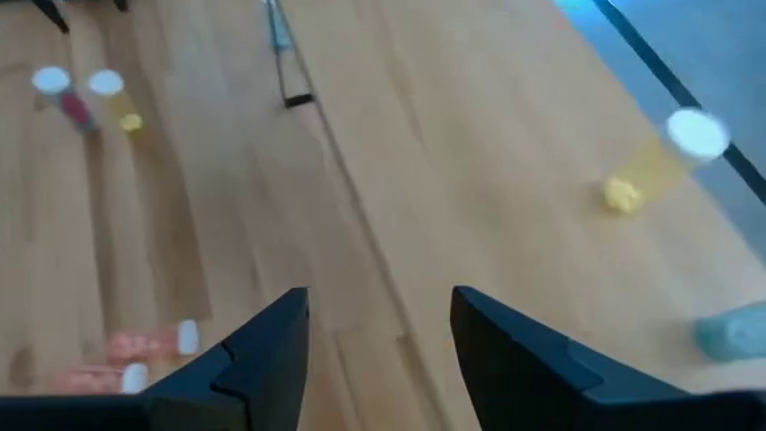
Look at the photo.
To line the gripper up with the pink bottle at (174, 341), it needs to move 0.149 m left.
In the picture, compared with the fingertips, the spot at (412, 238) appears higher.
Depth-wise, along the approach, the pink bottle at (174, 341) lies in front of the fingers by 0.200 m.
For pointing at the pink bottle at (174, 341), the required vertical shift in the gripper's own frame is down.
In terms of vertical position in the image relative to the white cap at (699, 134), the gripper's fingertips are further down.
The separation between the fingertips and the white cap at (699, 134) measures 0.180 m.
